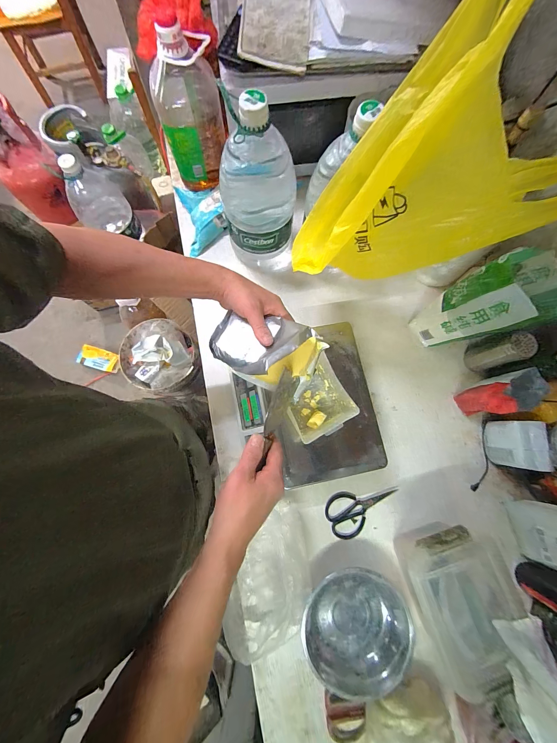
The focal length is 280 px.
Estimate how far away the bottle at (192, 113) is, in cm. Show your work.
Edges: (170, 14), (202, 190)
Actual size ≈ 43.5 cm
Apparent size = √((202 − 170)² + (190 − 14)²) = 179 px
Distance from the camera = focal length × actual size / apparent size = 280 × 43.5 / 179 = 68.0 cm
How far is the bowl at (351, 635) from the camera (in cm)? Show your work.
Edges: (359, 567), (359, 702)
Actual size ≈ 28.2 cm
Apparent size = 702 − 567 = 135 px
Distance from the camera = focal length × actual size / apparent size = 280 × 28.2 / 135 = 58.5 cm
